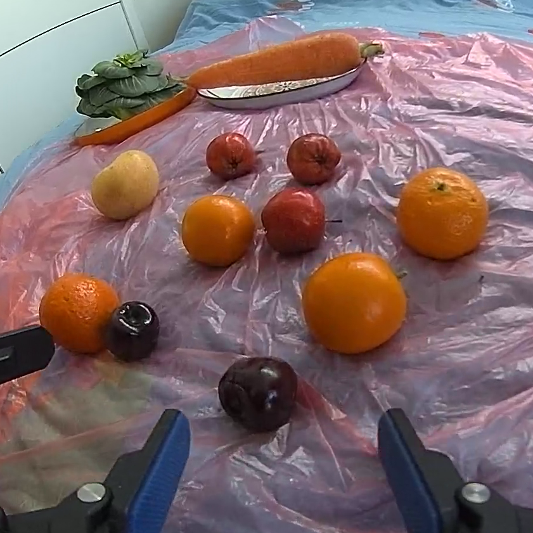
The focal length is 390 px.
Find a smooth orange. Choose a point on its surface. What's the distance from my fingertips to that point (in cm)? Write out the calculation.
Where the fingertips would meet: at (286, 421), depth: about 12.9 cm
Smooth orange: at (218, 225), depth: about 19.1 cm
Forward = object depth - fingertip depth = 19.1 - 12.9 = 6.2 cm
Right of the fingertips: about -3.3 cm
Down from the fingertips: about -8.1 cm
Total distance = sqrt(forward^2 + right^2 + down^2) = sqrt(6.2^2 + (-3.3)^2 + (-8.1)^2) = 10.7 cm
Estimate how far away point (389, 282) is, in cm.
14.0
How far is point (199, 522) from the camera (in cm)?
11.5
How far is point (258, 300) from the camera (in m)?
0.18
